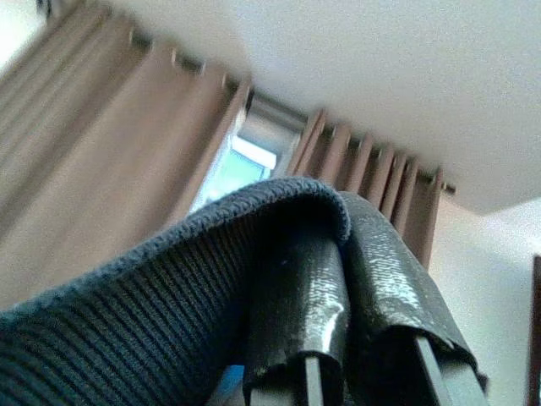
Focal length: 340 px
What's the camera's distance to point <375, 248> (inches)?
2.6 inches or so.
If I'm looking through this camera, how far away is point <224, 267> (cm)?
Roughly 6.8 centimeters from the viewpoint.
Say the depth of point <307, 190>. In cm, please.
That's 7.0 centimeters.
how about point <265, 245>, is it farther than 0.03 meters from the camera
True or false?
true
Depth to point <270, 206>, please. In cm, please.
It's 7.0 centimeters away.
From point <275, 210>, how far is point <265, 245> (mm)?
I get 8 millimeters.
